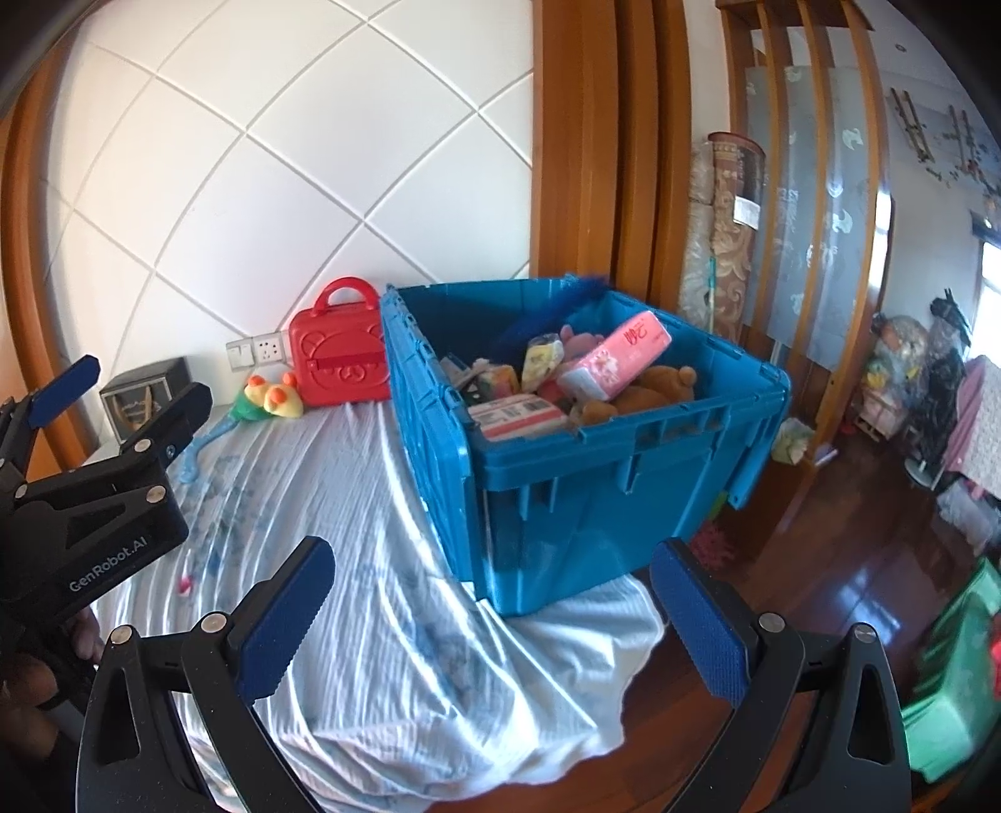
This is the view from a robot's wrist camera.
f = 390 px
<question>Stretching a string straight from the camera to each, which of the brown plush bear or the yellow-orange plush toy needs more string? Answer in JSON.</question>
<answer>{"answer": "the yellow-orange plush toy"}</answer>
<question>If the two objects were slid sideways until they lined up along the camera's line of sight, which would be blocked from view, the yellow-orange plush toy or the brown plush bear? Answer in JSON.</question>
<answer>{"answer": "the yellow-orange plush toy"}</answer>
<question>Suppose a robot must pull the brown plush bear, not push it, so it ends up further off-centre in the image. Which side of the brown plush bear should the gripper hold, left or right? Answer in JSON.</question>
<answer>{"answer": "right"}</answer>
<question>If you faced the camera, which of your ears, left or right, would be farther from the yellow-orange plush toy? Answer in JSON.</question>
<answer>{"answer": "left"}</answer>
